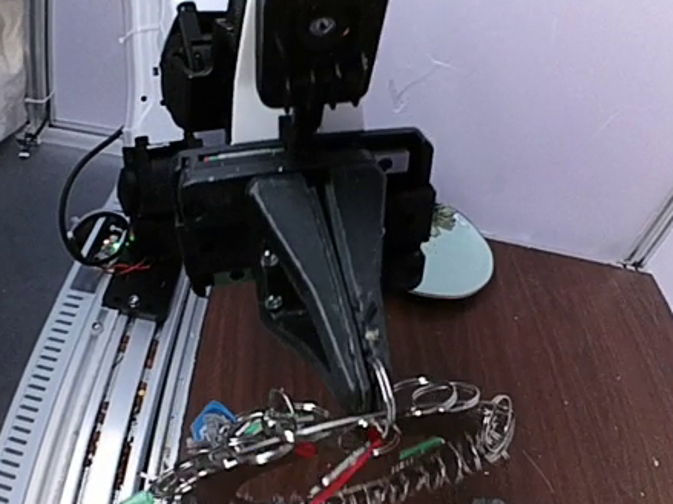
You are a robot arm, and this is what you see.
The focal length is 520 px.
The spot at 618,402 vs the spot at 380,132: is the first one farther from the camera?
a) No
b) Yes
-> b
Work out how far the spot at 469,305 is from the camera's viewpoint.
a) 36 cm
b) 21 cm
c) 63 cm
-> c
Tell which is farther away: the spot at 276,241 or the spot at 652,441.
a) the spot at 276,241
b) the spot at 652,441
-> b
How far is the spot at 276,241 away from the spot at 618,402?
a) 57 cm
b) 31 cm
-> a
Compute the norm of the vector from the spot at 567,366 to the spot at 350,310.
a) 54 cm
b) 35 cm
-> a
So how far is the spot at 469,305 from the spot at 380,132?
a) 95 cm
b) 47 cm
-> b
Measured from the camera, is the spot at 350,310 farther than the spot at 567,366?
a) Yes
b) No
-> b
